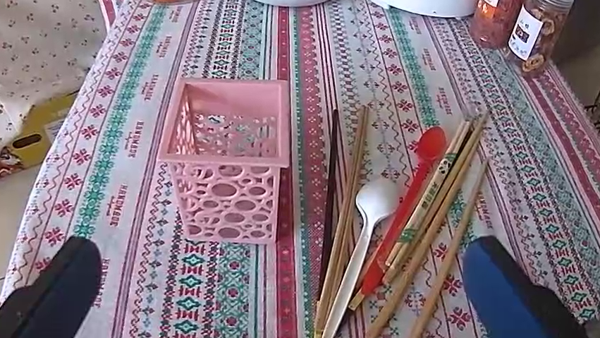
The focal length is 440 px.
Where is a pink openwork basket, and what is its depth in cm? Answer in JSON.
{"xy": [228, 169], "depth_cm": 25.7}
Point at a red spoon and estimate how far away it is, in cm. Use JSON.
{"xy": [406, 204], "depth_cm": 33.1}
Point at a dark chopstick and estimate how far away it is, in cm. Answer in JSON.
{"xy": [328, 232], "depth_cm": 31.8}
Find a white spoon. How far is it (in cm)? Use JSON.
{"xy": [364, 232], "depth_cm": 31.6}
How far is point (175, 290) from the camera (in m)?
0.28
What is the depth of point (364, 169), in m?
0.37
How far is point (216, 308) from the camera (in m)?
0.27
